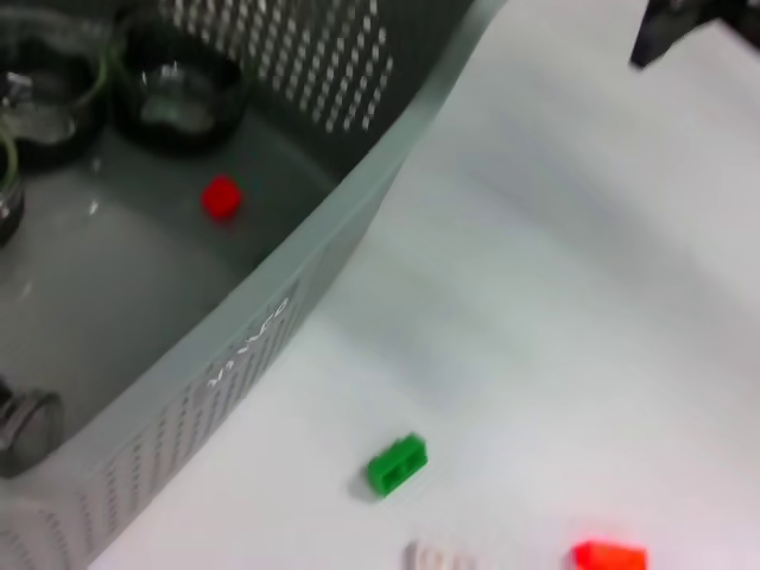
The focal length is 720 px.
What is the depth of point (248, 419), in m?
0.351
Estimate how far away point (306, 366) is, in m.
0.375
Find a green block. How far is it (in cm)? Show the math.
Pixel: (397, 462)
Edges: (368, 486), (425, 440)
Span in pixels = sqrt((425 - 368)**2 + (486 - 440)**2) = 73 px
Physical span ~ 3.5 cm
Distance = focal length * physical span / span in pixels = 720 * 3.5 / 73 = 34.5 cm
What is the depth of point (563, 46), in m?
0.595
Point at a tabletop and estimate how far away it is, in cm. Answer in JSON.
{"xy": [570, 297], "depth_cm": 45.2}
